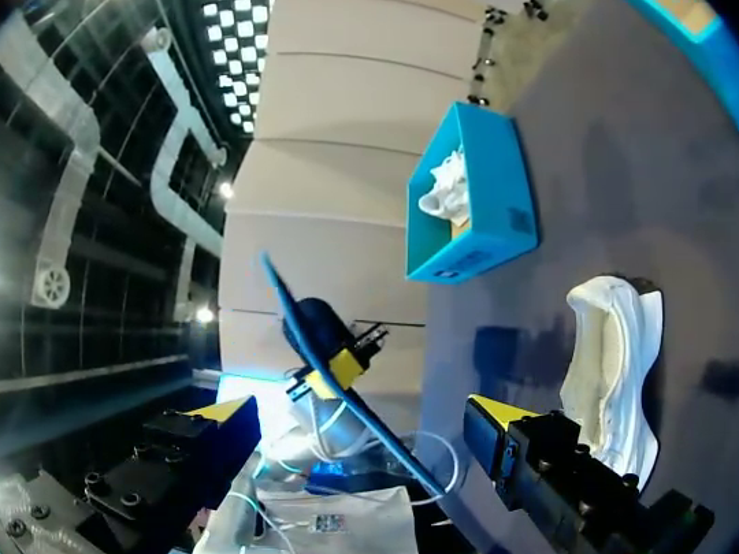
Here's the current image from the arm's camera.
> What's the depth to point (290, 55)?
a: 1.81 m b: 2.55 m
a
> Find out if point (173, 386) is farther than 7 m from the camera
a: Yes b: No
b
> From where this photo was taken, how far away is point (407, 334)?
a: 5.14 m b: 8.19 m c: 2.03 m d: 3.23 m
c
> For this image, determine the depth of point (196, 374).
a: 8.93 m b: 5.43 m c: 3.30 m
b
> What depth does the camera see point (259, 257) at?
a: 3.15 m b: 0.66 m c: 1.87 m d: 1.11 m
c
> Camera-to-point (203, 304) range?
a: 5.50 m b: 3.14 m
a
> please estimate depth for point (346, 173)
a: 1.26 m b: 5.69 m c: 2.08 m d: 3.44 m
c
